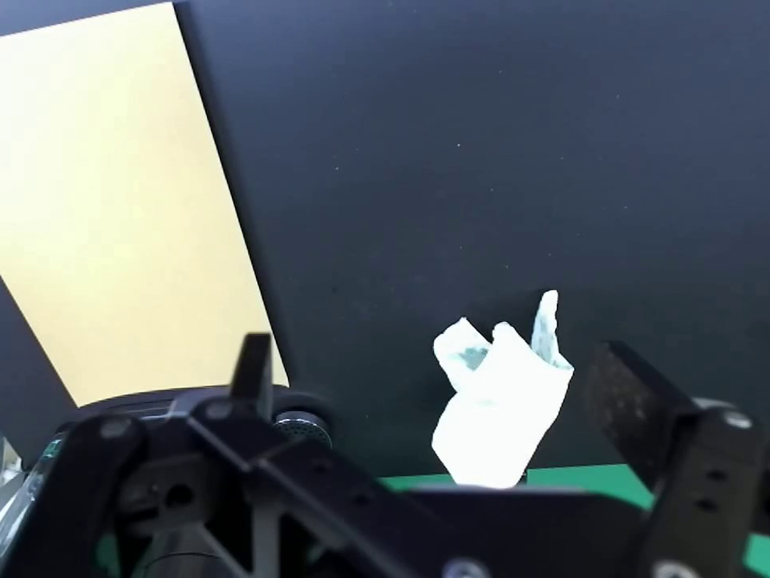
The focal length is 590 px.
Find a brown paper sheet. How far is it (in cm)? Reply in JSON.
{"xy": [86, 208], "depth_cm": 63.9}
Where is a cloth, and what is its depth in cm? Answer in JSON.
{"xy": [500, 413], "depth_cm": 56.3}
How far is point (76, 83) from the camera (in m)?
0.560
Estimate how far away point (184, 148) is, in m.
0.590
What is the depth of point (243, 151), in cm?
58.9
